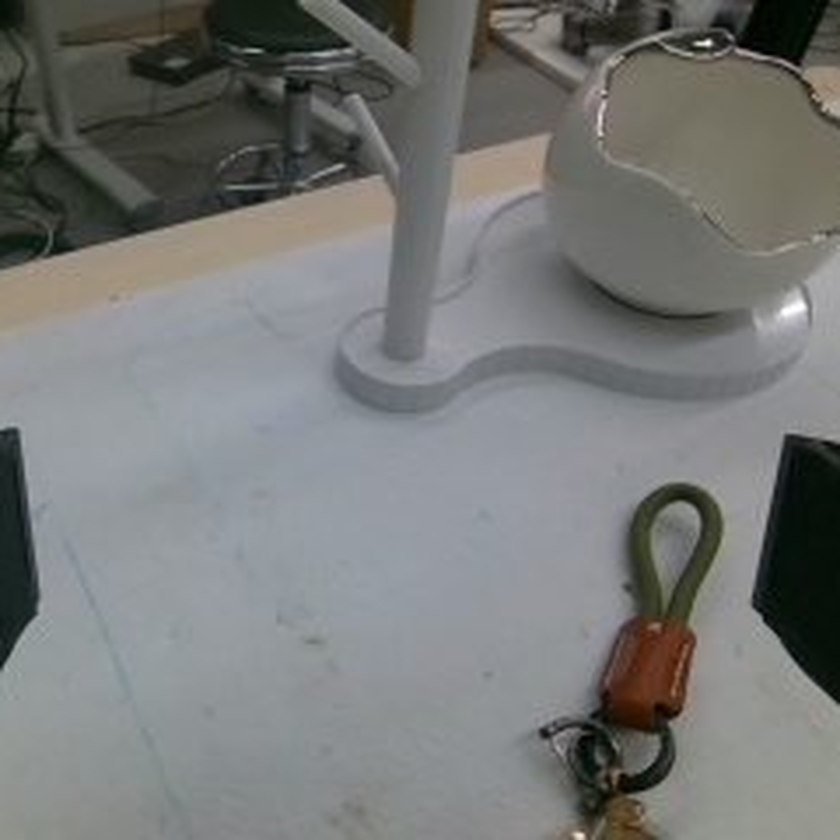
A hand reaching in from which edge of the photo is more likely to knock the keychain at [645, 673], left or right?

right

To slide the keychain away from the centre of the photo, which side of it should I push, right or left?

left

Measuring sideways from the white egg-shaped bowl at [708, 166], which edge of the frame, right or left, could a ruler reach in the shortest distance?

right

